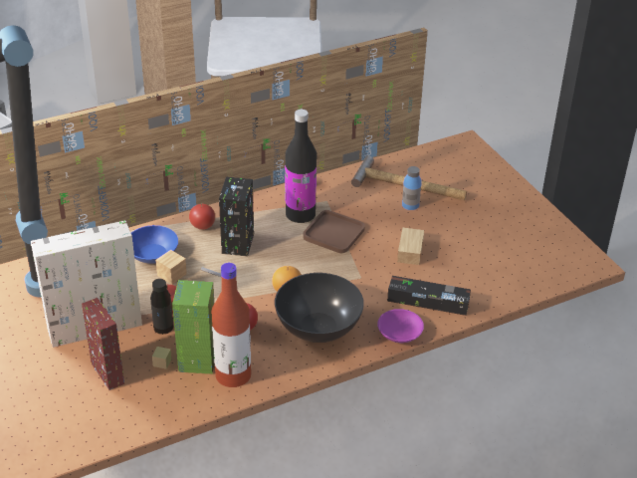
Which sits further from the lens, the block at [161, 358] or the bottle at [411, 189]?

The bottle.

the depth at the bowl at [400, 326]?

2.49 m.

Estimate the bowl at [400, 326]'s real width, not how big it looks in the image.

0.10 m.

